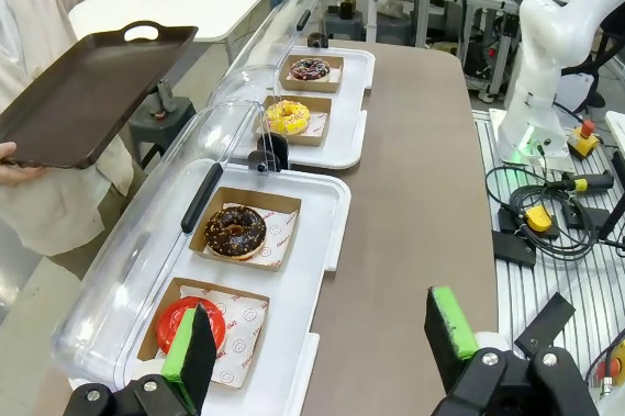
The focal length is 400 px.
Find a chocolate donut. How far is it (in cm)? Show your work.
Pixel: (235, 233)
Edges: (206, 223), (263, 239)
Size in the image = √((263 - 206)² + (239 - 223)²) = 59 px
True size ≈ 9.2 cm
Depth = focal length × true size / size in the image = 400 × 9.2 / 59 = 62.4 cm
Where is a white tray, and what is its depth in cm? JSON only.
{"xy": [259, 411], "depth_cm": 42.4}
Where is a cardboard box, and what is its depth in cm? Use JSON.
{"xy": [328, 87], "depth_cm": 87.6}
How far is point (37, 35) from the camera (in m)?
0.511
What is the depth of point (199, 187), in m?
0.413
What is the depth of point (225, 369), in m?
0.464
